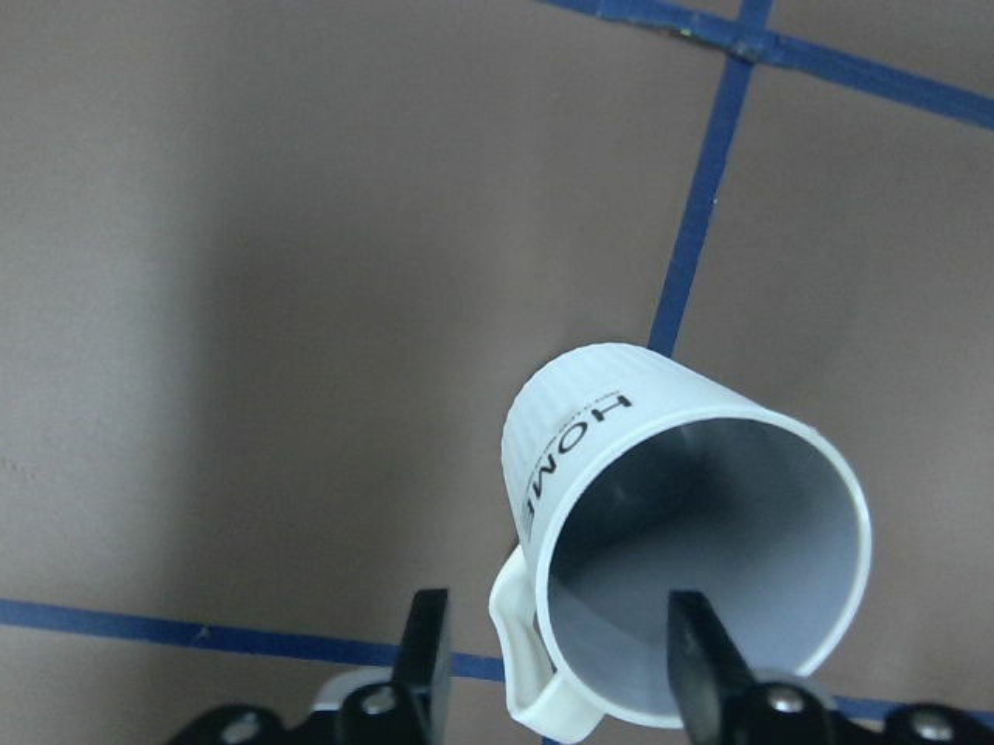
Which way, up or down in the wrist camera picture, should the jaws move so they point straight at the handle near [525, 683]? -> down
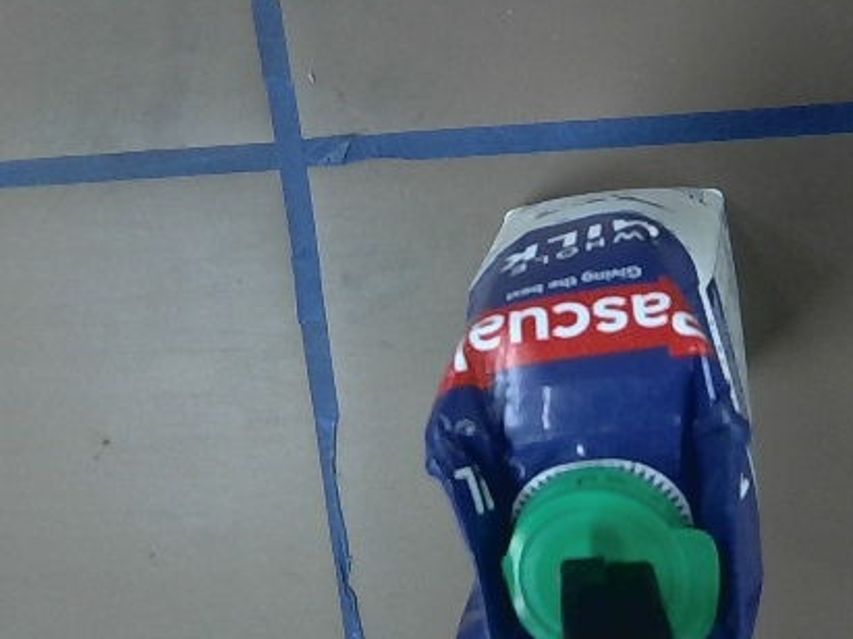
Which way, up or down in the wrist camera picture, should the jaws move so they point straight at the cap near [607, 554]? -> up
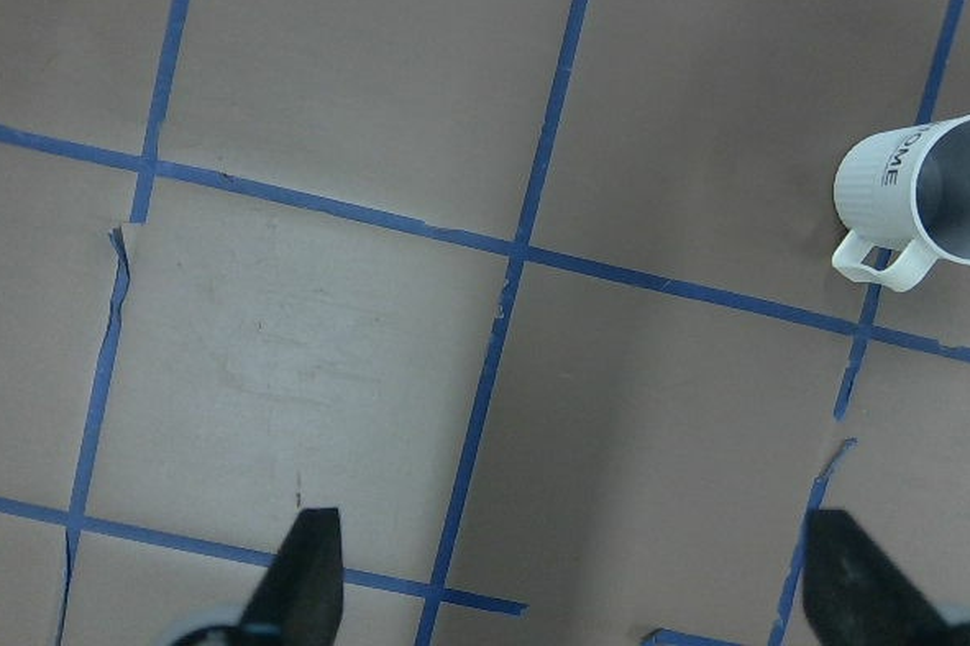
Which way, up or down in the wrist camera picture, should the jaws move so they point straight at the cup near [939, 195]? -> up
